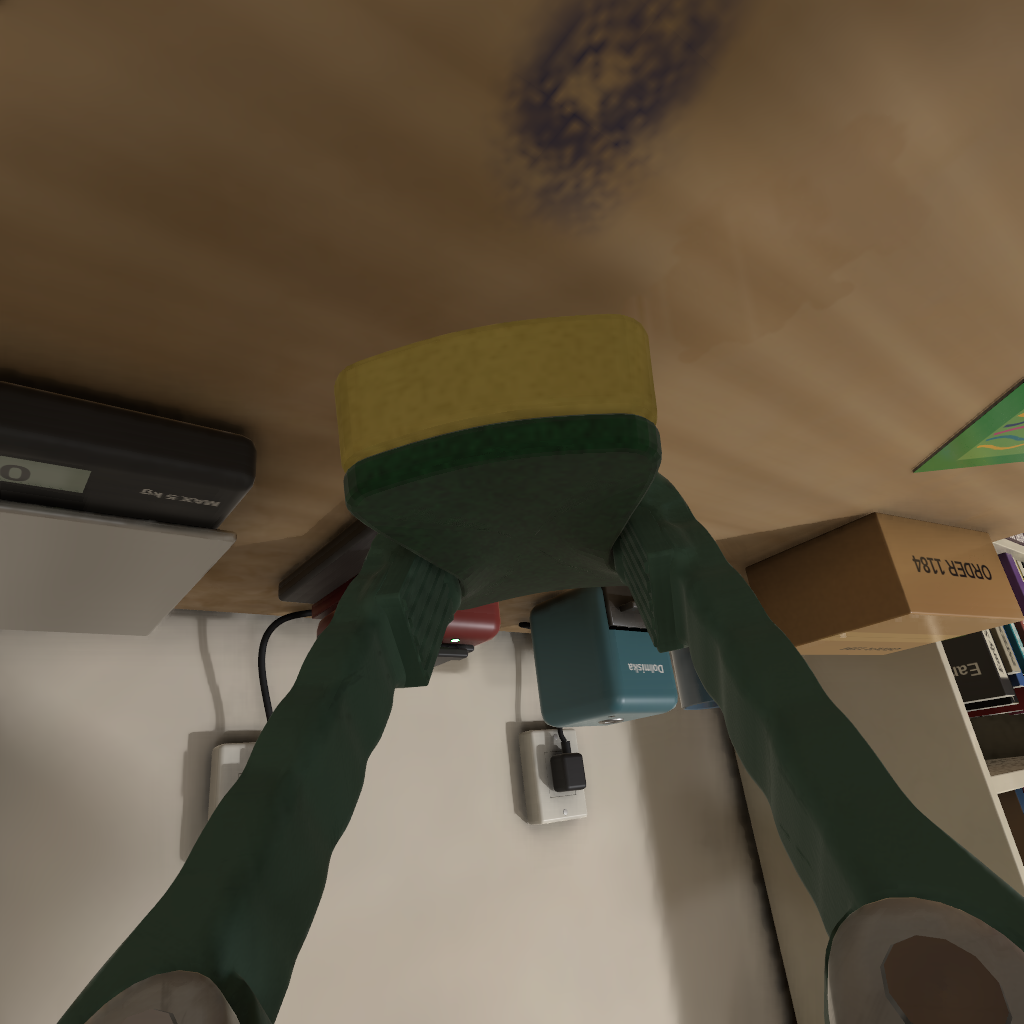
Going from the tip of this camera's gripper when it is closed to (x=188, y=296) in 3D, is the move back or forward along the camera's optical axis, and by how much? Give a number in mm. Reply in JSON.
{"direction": "forward", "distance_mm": 52}

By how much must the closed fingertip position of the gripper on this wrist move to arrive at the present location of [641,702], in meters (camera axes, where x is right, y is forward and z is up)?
(0.102, 0.377, -0.150)

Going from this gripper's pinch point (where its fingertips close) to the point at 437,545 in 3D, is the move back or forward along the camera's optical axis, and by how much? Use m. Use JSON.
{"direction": "back", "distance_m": 0.025}

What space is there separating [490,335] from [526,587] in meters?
0.090

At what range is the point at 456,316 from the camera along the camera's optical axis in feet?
0.830

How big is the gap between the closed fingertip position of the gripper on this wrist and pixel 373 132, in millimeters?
119

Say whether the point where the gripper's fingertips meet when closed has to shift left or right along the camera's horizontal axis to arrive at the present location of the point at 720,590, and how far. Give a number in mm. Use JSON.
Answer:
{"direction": "right", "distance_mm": 33}

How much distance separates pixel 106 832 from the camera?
0.468 meters

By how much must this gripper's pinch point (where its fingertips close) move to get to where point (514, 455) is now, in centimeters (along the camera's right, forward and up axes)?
(-0.4, -5.4, 1.8)

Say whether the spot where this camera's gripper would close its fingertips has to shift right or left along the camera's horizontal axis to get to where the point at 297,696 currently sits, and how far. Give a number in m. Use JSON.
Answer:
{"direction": "left", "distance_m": 0.043}

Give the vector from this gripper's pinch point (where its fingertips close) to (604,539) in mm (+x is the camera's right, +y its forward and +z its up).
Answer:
(17, -20, 2)

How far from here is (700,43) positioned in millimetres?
168

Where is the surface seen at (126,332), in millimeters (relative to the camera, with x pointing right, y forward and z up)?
(-139, 241, 65)

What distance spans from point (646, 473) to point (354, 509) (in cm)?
5.7

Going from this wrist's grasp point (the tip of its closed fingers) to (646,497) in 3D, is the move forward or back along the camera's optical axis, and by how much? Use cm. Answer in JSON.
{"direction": "back", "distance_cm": 2.1}

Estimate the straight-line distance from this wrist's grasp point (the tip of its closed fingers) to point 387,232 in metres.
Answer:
0.113

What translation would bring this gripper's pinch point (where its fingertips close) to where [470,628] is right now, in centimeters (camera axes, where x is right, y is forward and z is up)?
(-3.1, 23.7, -6.4)

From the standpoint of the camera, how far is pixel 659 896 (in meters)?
0.750

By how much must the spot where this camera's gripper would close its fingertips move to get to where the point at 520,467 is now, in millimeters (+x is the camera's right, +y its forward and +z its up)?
(-3, -50, 16)

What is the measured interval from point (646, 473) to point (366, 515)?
5.6 cm
